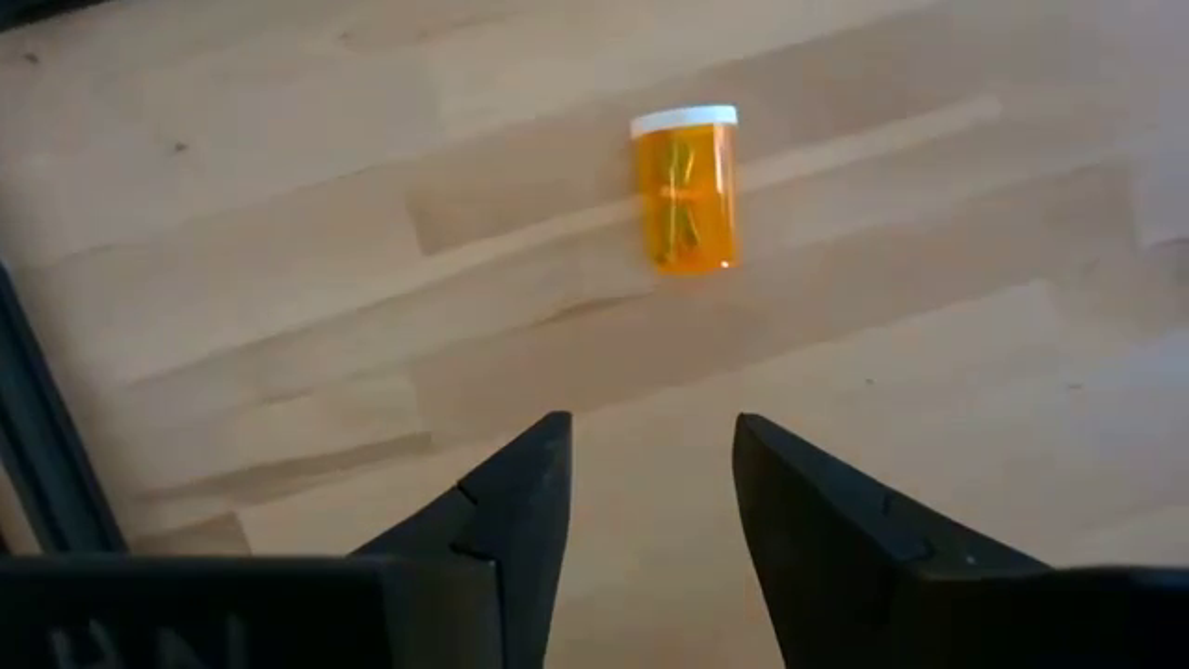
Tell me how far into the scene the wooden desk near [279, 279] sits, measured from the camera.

11.4 inches

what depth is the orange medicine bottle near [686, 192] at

11.1 inches

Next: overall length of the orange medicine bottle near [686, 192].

3.0 inches

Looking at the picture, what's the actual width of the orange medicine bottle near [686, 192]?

1.8 inches

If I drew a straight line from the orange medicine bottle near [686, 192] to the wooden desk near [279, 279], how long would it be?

7.9 inches

